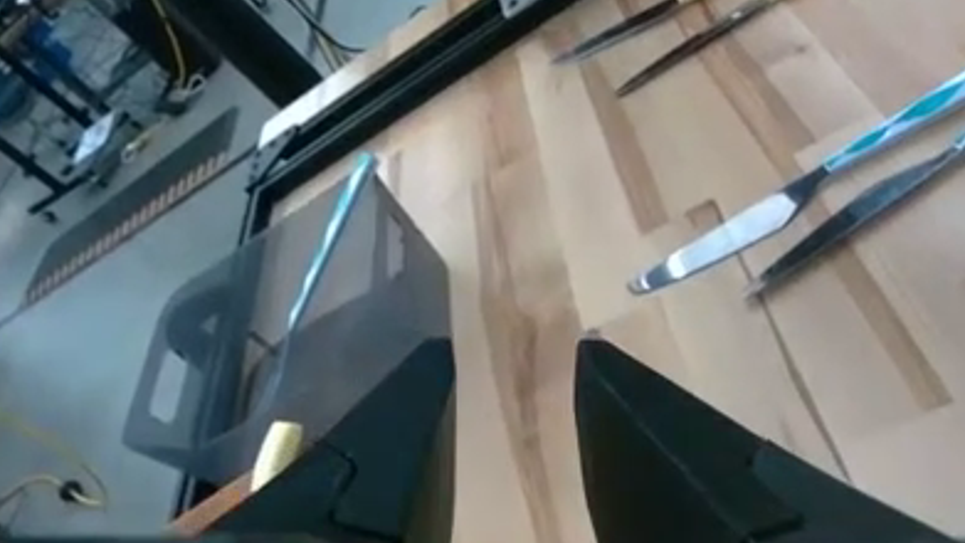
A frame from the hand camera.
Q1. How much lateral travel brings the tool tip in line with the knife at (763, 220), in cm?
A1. Just about 14.5 cm to the right.

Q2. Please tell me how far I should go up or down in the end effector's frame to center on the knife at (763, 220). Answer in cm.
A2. Shift 7.2 cm down.

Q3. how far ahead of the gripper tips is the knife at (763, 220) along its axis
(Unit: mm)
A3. 273 mm in the pointing direction.

